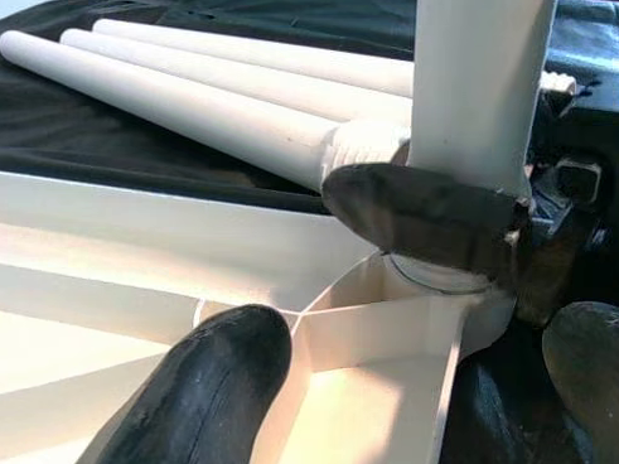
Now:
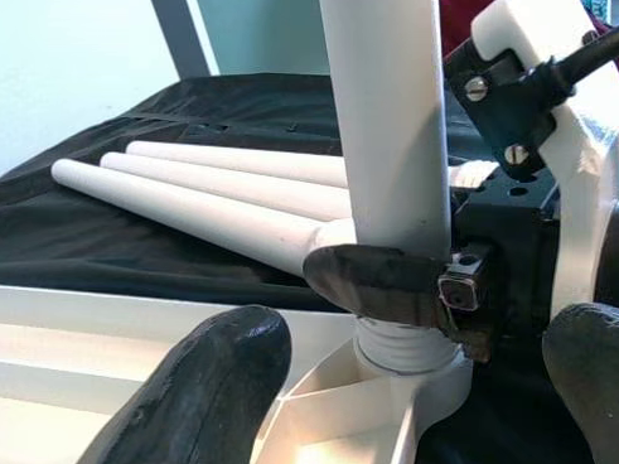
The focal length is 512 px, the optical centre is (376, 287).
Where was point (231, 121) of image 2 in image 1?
[218, 11]
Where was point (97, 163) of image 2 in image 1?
[57, 39]
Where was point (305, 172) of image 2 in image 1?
[312, 66]
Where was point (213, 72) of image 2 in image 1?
out of view
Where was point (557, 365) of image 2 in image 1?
on the gripper
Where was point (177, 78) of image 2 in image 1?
out of view
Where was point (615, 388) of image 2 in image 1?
on the gripper
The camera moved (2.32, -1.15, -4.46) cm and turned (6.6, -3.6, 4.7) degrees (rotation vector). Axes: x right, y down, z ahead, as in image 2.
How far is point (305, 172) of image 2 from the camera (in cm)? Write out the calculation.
Match in image 1: (312, 66)
Lens distortion: small
Without the rotation = (312, 66) rotated by (-6.6, 3.6, -4.7) degrees = (332, 138)
Shift in y = 138 - 172 = -34 px
Pixels from centre = 138 - 287 = -149 px
Depth = (focal length * move down - pixels from centre * move ahead) / shift = (512 * (-1.15) - (-149) * (-4.46)) / (-34) = (-588.8 - 664.54) / (-34) = -1253.34 / (-34) = 36.9 cm
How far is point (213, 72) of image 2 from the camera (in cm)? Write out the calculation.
Match in image 1: out of view, so can't triangulate
Estimated depth: about 88.3 cm
